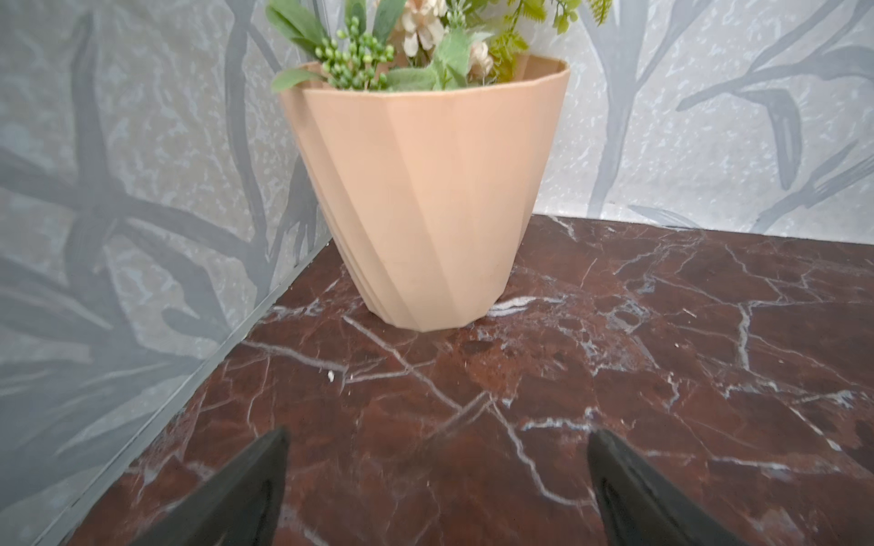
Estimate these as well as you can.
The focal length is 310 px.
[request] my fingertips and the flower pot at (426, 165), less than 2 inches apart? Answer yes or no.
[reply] no
